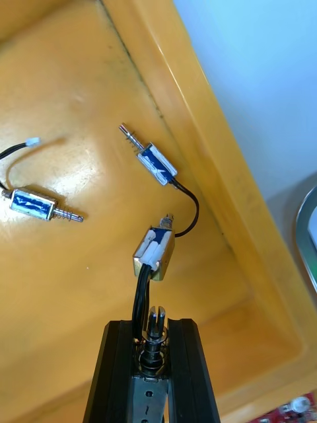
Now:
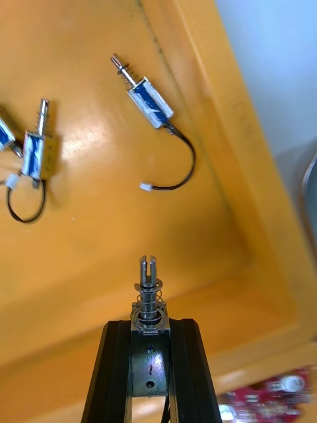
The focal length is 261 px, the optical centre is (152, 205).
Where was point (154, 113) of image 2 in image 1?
[161, 173]
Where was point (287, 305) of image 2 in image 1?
[292, 337]
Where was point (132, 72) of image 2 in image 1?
[138, 137]
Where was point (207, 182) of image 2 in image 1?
[209, 226]
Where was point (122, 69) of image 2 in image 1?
[130, 136]
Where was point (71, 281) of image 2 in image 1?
[87, 326]
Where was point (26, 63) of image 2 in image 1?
[40, 132]
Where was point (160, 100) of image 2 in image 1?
[165, 162]
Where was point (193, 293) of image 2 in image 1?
[202, 326]
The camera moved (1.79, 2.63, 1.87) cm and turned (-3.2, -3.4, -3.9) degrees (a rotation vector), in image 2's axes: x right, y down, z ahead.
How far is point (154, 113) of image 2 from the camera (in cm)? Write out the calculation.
Same point in image 1: (161, 173)
Lens distortion: small
Corrected for the turn = (161, 173) rotated by (3.2, 3.4, 3.9) degrees = (179, 159)
Parallax in y = 159 − 113 = 46 px
Pixels from centre = 159 − 205 = -46 px
Depth = (focal length × move down − pixels from centre × move ahead) ÷ parallax = (261 × 2.63 − (-46) × 1.87) ÷ 46 = (686.43 − (-86.02)) ÷ 46 = 772.45 ÷ 46 = 16.8 cm
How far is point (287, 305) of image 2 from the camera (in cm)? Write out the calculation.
Same point in image 1: (292, 337)
Lens distortion: small
Corrected for the turn = (292, 337) rotated by (3.2, 3.4, 3.9) degrees = (299, 333)
Parallax in y = 333 − 305 = 28 px
Pixels from centre = 333 − 205 = 128 px
Depth = (focal length × move down − pixels from centre × move ahead) ÷ parallax = (261 × 2.63 − 128 × 1.87) ÷ 28 = (686.43 − 239.36) ÷ 28 = 447.07 ÷ 28 = 16.0 cm
